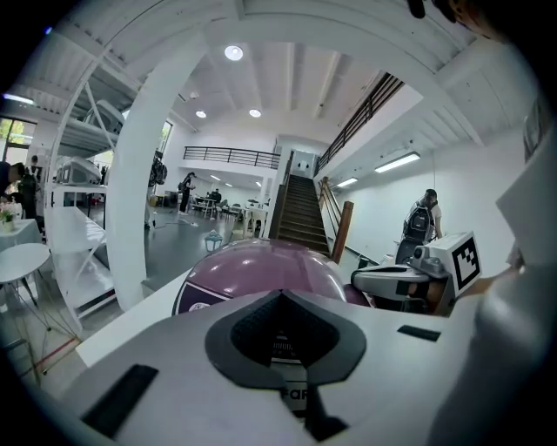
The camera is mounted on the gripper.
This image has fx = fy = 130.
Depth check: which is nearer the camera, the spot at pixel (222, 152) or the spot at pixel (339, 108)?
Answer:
spot at pixel (339, 108)
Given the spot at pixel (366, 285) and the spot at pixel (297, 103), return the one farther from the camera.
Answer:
spot at pixel (297, 103)
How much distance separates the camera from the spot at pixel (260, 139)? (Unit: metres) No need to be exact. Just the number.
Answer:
6.1
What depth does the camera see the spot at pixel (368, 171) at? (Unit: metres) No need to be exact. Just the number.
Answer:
3.4
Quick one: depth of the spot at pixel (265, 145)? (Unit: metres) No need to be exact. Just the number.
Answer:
6.2
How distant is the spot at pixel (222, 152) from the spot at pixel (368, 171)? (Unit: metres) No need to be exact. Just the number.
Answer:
6.7
